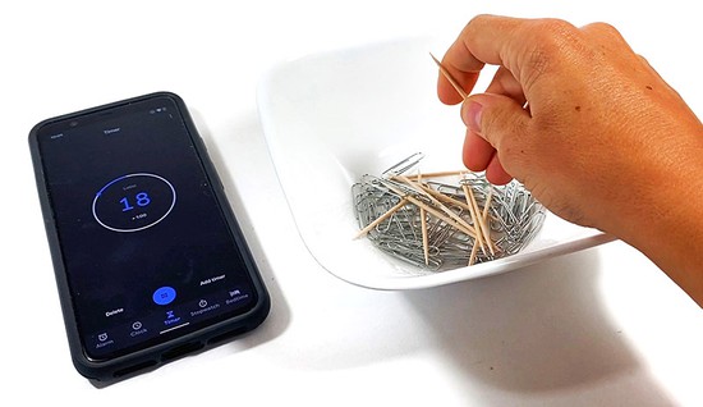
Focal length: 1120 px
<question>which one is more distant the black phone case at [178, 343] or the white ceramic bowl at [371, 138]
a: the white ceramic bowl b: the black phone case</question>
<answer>a</answer>
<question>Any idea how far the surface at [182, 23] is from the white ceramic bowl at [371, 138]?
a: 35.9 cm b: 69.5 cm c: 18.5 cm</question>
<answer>c</answer>
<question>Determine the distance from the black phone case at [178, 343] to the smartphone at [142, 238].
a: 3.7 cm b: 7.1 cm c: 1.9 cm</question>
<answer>b</answer>
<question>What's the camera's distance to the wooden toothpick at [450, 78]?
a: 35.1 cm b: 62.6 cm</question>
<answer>b</answer>
